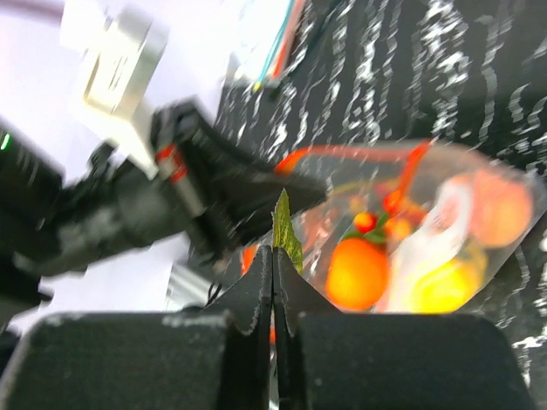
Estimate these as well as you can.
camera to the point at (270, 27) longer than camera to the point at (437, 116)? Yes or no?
yes
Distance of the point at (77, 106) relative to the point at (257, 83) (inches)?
21.7 inches
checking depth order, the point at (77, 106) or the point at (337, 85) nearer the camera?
the point at (77, 106)
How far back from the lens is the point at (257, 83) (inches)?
26.4 inches
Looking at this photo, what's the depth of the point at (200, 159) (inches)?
8.0 inches
